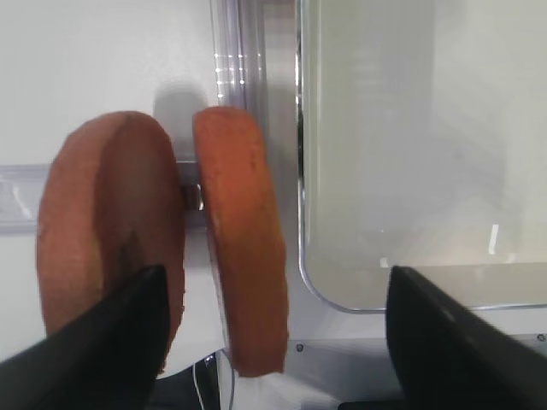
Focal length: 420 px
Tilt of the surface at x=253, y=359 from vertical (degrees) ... 68°
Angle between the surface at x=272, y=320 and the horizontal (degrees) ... 18°
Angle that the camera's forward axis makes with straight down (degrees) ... 22°
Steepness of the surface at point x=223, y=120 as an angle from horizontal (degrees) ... 71°
